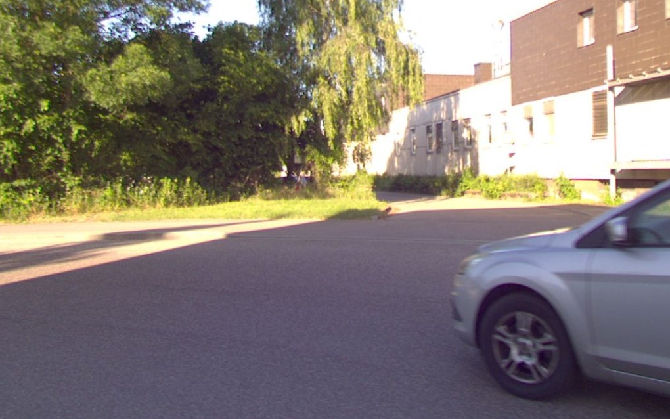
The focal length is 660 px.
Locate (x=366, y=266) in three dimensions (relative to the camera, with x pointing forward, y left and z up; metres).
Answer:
(8.94, -0.44, -0.75)

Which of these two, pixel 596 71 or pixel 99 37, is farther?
pixel 596 71

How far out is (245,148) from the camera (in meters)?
23.9

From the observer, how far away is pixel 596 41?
72.4ft

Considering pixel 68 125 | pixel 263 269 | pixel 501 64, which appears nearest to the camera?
pixel 263 269

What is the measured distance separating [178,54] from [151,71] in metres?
3.46

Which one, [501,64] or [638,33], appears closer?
[638,33]

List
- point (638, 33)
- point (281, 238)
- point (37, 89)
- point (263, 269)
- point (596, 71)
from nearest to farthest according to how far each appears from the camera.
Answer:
point (263, 269)
point (281, 238)
point (37, 89)
point (638, 33)
point (596, 71)

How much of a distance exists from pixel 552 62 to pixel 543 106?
178cm

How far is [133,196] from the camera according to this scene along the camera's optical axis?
20.6 m

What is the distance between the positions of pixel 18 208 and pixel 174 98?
204 inches

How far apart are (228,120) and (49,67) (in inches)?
261

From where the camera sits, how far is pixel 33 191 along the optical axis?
19123 millimetres

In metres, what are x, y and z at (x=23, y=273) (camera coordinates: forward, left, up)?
(9.77, 4.47, -0.88)

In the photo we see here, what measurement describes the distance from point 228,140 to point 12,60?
28.4 feet

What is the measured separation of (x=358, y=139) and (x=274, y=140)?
5.11 m

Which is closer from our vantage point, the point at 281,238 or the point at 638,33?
the point at 281,238

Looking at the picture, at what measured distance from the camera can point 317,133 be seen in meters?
27.2

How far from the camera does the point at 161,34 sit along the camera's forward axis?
22.5 metres

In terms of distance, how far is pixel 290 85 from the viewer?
2467cm

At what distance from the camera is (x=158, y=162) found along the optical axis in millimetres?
22491

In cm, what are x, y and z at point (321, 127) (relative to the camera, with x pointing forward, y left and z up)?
(2712, 53, 331)

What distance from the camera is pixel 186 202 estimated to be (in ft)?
72.2
